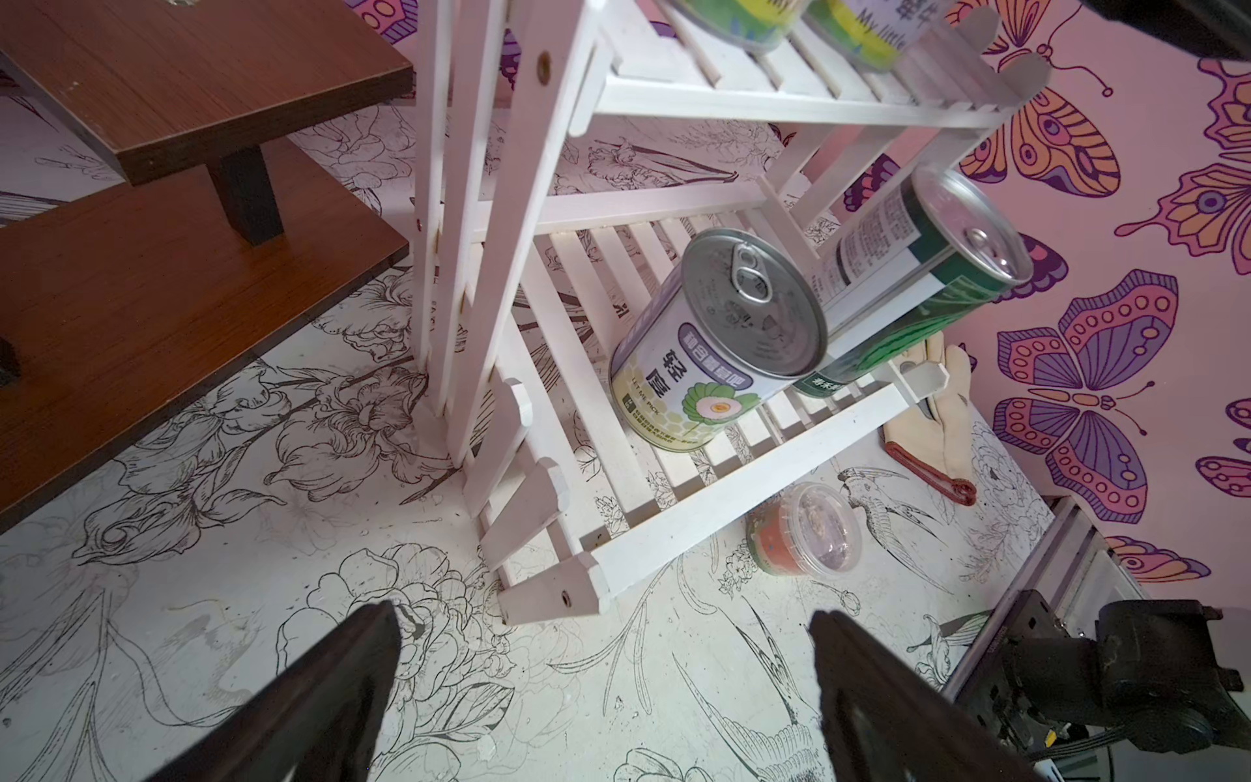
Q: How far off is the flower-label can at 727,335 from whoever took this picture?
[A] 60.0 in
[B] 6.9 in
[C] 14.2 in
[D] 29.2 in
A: [B] 6.9 in
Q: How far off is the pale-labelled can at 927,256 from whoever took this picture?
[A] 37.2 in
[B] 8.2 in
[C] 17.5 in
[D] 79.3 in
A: [B] 8.2 in
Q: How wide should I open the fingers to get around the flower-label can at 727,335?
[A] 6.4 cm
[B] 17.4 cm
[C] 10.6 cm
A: [A] 6.4 cm
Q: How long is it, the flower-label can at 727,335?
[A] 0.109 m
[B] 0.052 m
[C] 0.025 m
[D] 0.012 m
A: [A] 0.109 m
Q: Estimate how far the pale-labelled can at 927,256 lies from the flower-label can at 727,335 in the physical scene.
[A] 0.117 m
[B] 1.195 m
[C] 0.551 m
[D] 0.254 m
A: [A] 0.117 m
